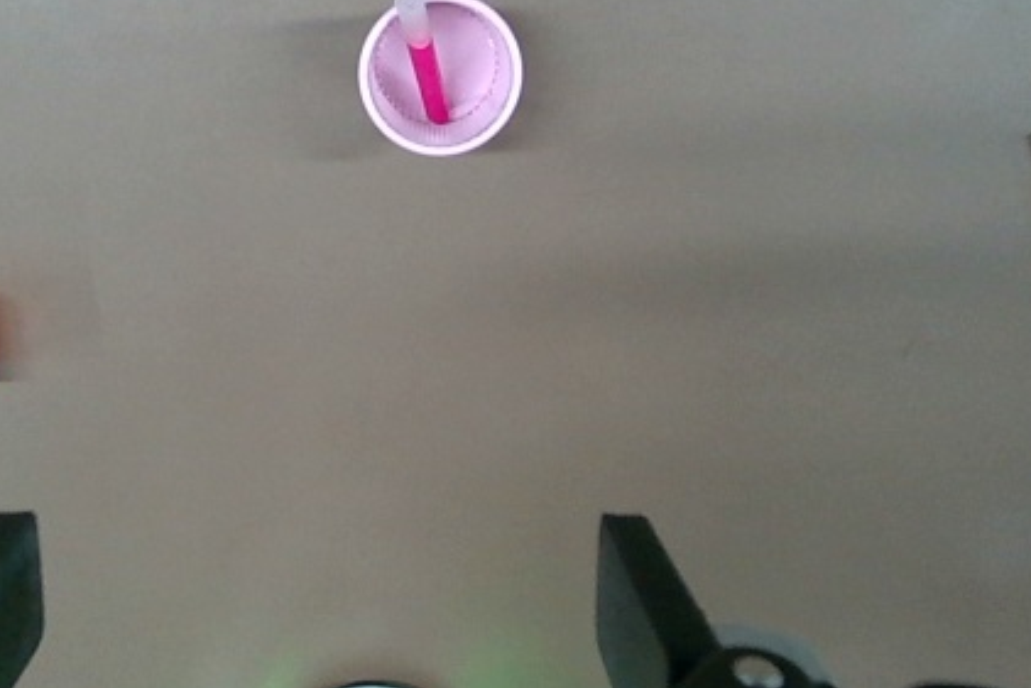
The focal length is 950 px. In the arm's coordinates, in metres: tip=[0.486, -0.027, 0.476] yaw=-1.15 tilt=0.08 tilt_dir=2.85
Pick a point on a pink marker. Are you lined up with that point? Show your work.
Pink marker: at (412, 3)
Where the gripper would land: (400, 204)
Offset right in the picture ≈ 0.012 m
Offset up in the picture ≈ 0.123 m
Picture right, in the arm's axes = (cos(yaw), sin(yaw)) = (cos(-1.15), sin(-1.15)) = (0.408, -0.913)
Picture up, in the arm's axes = (-sin(yaw), cos(yaw)) = (0.913, 0.408)
Move = offset right * picture right + offset up * picture up = 0.012 * (0.408, -0.913) + 0.123 * (0.913, 0.408) = (0.117, 0.039) m
Target = tip + move = (0.486, -0.027) + (0.117, 0.039) = (0.603, 0.012) m
Length of the move = sqrt(0.117^2 + 0.039^2) = 0.123 m
Lined up (within 0.02 m)? 0.123 >= 0.02, so no
